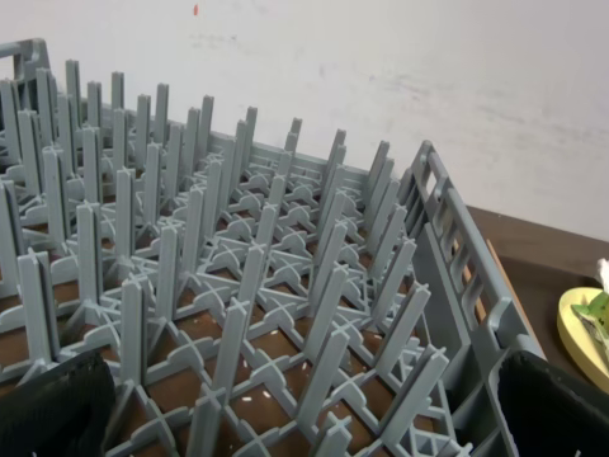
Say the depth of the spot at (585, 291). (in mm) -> Approximately 441 mm
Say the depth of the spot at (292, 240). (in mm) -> Approximately 398 mm
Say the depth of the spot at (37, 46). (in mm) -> Approximately 467 mm
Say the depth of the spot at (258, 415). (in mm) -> Approximately 255 mm
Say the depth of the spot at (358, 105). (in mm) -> Approximately 562 mm
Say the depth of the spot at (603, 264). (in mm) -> Approximately 455 mm
